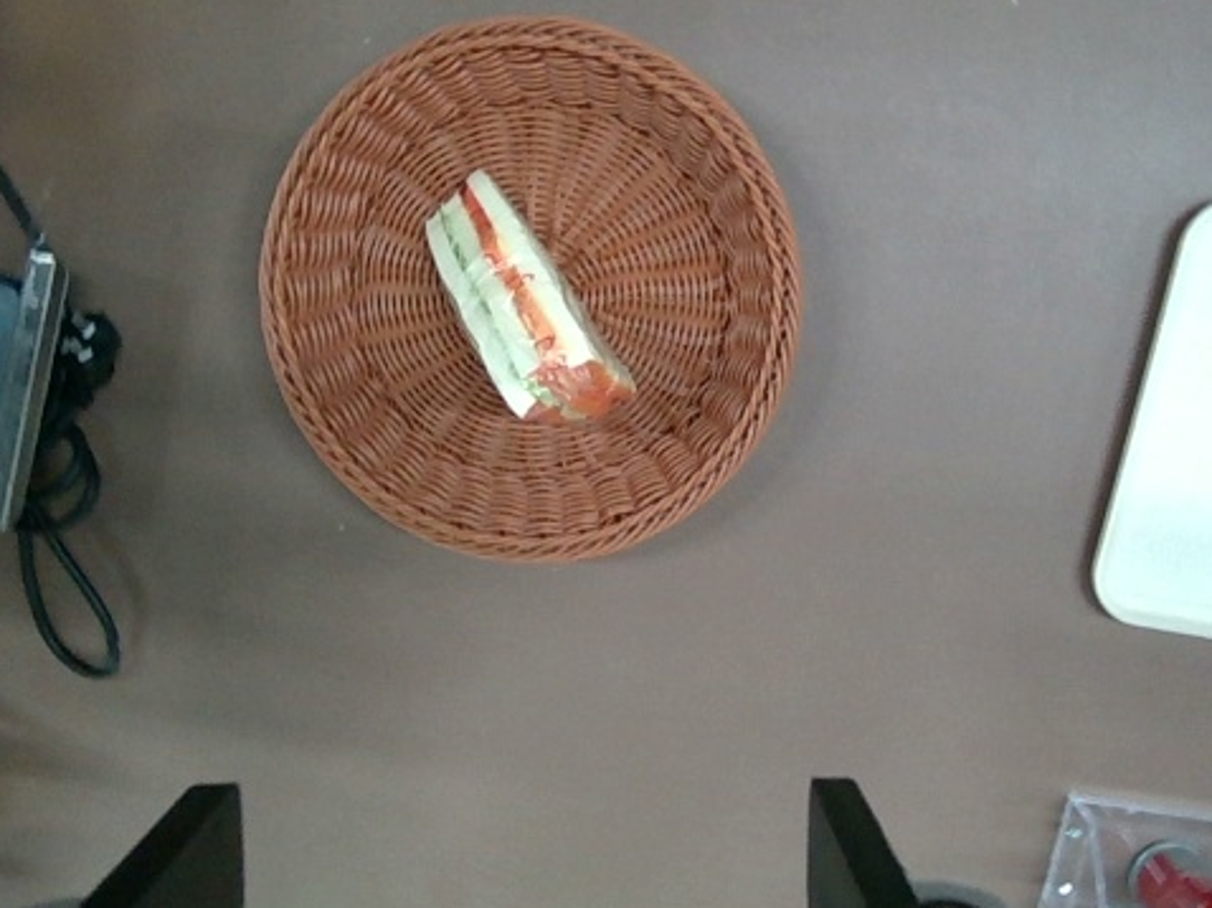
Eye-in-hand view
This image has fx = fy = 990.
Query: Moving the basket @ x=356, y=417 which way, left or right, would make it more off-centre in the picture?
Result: Left
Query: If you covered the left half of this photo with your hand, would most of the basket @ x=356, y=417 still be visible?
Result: No
